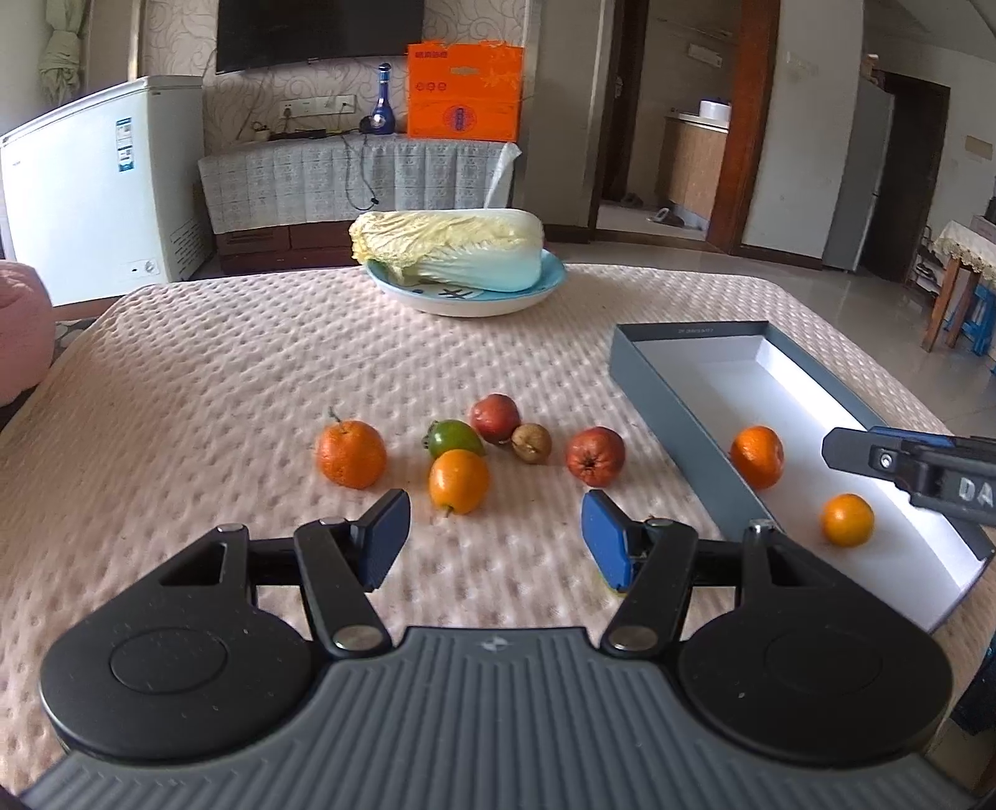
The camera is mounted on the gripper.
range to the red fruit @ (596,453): 9.9 in
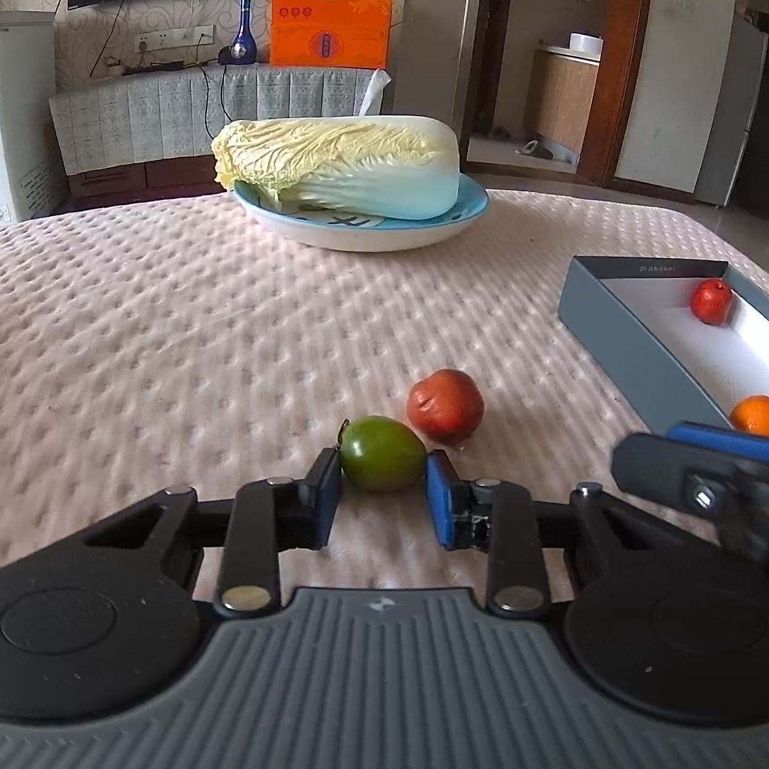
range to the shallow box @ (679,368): 7.1 in
